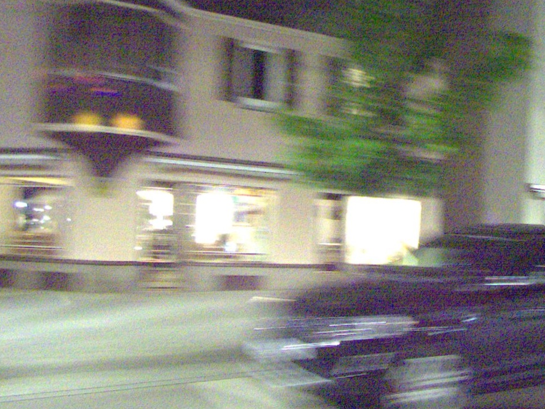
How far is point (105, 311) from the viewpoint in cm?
922

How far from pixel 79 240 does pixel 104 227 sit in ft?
2.20

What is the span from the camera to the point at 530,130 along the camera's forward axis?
58.4 feet

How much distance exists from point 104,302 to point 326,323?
6.61 meters

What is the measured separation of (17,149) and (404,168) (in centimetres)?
957

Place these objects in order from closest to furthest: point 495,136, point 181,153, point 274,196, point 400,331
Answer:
point 400,331, point 181,153, point 274,196, point 495,136

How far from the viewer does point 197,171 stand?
14.0 metres

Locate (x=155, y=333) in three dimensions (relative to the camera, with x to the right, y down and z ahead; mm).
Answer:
(-1533, 1648, 7610)

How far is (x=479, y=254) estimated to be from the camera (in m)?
4.96

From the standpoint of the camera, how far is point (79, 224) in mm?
13334

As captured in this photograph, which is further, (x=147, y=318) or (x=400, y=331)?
(x=147, y=318)

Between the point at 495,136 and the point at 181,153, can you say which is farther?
the point at 495,136

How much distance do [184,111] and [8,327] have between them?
7.32 metres

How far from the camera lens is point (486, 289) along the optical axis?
479 cm

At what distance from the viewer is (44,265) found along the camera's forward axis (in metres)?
13.6

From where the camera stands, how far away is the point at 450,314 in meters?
4.42

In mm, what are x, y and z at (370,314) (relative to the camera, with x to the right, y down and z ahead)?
(791, 849, 4498)

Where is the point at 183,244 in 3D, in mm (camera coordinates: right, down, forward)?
(-2147, 957, 14079)

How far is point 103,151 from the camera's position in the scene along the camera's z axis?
42.4ft

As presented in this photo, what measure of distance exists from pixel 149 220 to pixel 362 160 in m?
7.98

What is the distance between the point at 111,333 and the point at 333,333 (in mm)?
4063

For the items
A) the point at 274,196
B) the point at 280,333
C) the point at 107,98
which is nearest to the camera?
the point at 280,333

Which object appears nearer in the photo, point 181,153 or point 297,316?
point 297,316
